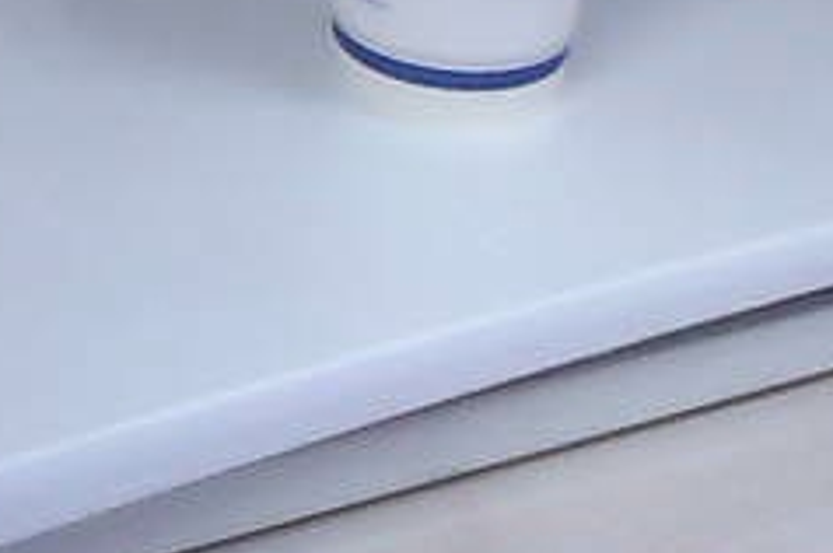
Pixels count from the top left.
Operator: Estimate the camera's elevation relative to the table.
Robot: 16.9 cm
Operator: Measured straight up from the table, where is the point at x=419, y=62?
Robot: 1.6 cm
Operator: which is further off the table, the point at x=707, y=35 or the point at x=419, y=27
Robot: The point at x=419, y=27
